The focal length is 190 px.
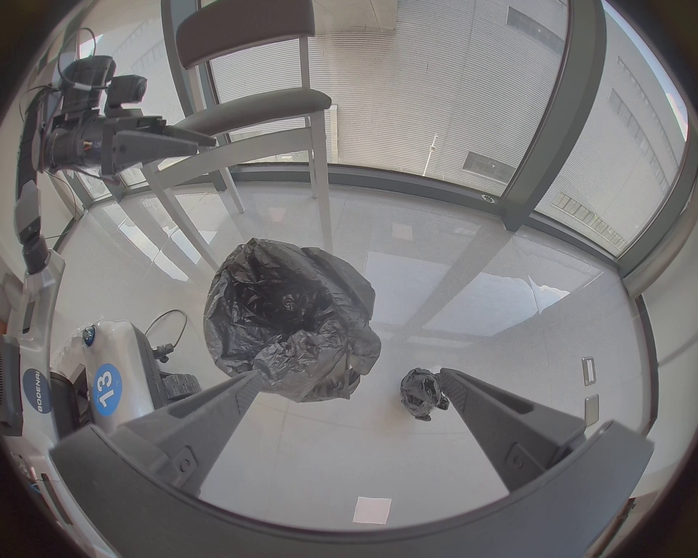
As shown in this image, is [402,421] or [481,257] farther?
[481,257]

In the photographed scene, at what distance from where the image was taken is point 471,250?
2.081ft

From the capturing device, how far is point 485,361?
1.392 feet

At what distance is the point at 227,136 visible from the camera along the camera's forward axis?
0.706 meters

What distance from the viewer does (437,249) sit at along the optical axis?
63.1 cm

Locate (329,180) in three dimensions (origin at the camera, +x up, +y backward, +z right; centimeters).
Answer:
(45.3, -80.8, -9.0)

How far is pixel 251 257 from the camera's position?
29.1 cm

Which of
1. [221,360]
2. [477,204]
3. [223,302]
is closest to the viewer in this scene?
[221,360]

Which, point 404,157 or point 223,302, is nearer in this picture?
point 223,302

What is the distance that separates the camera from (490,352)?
437mm

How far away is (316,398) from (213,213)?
2.972 ft

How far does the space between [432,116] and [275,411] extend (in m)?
1.084

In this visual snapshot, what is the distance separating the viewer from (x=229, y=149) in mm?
243

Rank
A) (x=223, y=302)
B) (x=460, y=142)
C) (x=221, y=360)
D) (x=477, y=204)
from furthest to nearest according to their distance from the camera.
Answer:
1. (x=477, y=204)
2. (x=460, y=142)
3. (x=223, y=302)
4. (x=221, y=360)

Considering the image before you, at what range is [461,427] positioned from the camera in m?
0.341

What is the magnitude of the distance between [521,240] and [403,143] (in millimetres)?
699

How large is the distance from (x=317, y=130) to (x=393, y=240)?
0.450 metres

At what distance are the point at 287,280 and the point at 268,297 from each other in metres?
0.046

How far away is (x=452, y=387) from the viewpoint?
8.0 centimetres

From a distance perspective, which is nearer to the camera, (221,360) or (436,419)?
(221,360)

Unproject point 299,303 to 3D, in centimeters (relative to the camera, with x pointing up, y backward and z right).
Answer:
(-4.2, -31.1, -8.4)

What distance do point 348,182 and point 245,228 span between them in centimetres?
48.9

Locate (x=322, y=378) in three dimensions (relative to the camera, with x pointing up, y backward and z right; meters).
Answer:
(-0.126, -0.219, -0.034)
